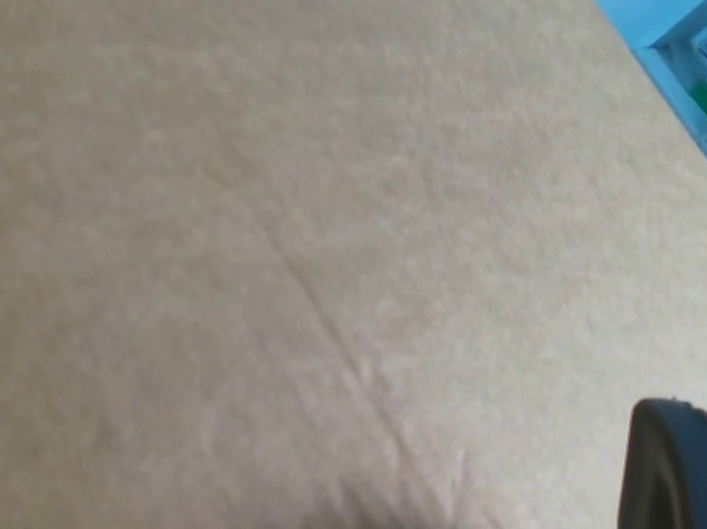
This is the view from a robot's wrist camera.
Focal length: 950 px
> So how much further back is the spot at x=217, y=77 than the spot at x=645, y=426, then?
31 millimeters.
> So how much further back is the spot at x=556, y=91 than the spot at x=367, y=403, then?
73 millimeters.
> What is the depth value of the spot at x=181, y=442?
106 millimeters.
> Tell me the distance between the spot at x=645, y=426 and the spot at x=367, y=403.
35 millimeters.
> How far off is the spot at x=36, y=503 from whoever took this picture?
93 millimeters.
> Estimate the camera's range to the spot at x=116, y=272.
113 millimeters.
